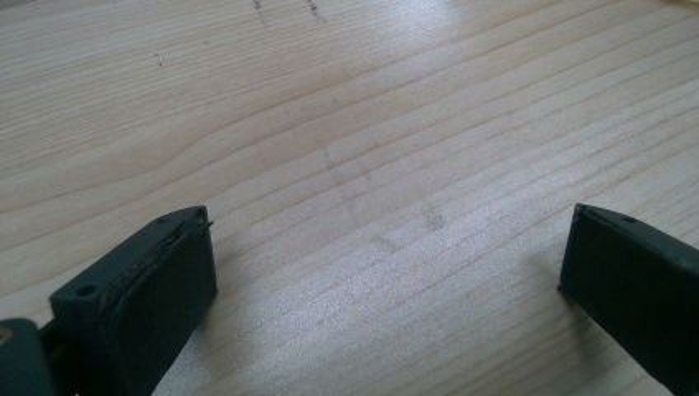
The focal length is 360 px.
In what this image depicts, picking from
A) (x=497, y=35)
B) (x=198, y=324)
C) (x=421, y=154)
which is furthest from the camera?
(x=497, y=35)

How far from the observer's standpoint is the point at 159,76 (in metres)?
0.132

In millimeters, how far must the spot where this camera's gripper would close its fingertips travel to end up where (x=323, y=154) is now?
28

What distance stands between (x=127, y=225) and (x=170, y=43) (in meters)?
0.077

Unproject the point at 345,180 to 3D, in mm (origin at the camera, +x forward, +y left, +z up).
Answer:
(112, 1, 6)

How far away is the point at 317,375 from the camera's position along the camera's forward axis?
0.088m

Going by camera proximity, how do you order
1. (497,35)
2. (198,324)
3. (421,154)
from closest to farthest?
(198,324) < (421,154) < (497,35)

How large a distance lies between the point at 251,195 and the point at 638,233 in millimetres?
96

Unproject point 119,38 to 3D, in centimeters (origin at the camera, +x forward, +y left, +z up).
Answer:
(14.1, 9.2, 6.4)

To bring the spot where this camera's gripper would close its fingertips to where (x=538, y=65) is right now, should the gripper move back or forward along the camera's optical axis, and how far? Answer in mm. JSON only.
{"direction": "forward", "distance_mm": 19}

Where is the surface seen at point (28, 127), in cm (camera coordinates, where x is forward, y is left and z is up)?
(12.3, 11.1, 2.4)

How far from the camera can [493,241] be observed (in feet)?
0.336

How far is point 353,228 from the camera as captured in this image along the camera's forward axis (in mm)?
105

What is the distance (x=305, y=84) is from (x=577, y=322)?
0.112 m

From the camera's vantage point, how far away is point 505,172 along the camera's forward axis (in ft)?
0.369

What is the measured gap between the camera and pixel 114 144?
119 mm

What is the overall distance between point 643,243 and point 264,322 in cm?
8.5

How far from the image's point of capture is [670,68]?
5.17 inches

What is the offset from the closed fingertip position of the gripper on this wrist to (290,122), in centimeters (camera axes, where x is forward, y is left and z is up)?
(0.9, 3.0, 3.3)

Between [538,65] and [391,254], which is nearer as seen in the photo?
[391,254]

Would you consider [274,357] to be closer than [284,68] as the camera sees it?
Yes

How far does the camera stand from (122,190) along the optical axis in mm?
111

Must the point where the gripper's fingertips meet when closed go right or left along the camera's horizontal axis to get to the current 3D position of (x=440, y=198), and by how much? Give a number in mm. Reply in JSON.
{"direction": "right", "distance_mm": 18}

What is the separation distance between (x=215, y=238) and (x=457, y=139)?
8.2cm

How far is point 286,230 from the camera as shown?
105mm

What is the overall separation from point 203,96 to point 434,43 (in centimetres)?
8.9

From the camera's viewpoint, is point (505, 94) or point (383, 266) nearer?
point (383, 266)
